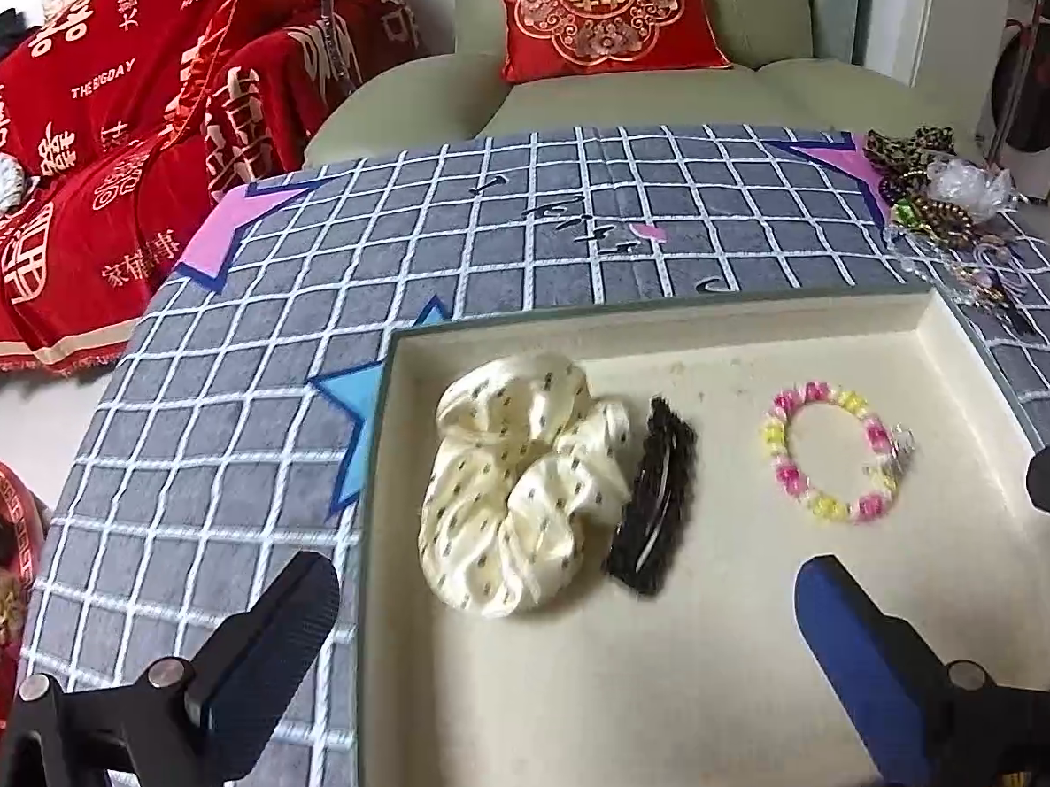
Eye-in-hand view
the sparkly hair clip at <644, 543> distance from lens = 0.193 meters
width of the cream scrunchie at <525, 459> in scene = 0.073 meters
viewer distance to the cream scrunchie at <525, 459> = 0.203 meters
